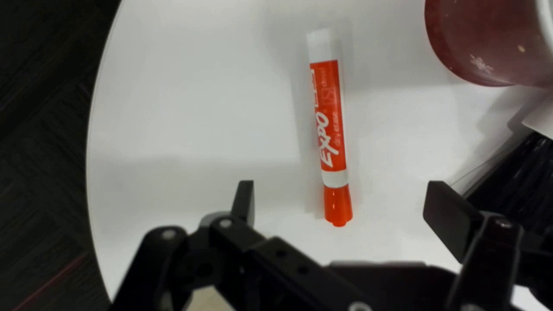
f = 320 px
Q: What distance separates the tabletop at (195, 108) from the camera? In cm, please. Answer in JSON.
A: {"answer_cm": 19.9}
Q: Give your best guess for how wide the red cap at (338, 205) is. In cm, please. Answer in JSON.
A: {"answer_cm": 1.8}
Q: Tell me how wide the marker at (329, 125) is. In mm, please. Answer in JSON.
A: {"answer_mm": 16}
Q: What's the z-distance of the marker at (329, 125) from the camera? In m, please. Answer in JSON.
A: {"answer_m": 0.193}
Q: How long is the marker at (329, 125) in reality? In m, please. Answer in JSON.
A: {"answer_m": 0.126}
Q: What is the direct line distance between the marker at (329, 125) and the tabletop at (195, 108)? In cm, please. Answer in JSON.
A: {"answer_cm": 8.5}
